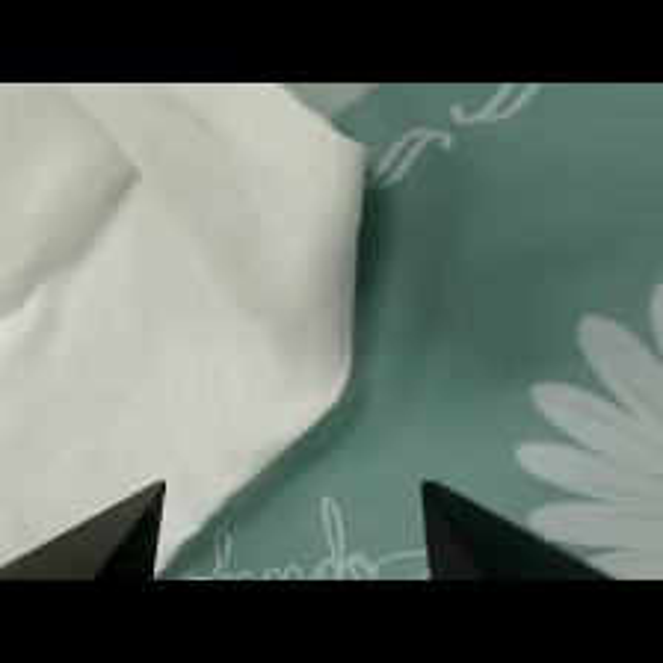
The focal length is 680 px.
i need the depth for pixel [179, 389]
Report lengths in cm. Roughly 28.5cm from the viewpoint.
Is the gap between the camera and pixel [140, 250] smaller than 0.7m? Yes.
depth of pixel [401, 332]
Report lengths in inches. 8.3in.
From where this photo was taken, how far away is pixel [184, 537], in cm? The camera is 31.8cm from pixel [184, 537].
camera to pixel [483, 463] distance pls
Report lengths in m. Roughly 0.212m.
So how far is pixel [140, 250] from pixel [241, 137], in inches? Straight line: 2.8in.
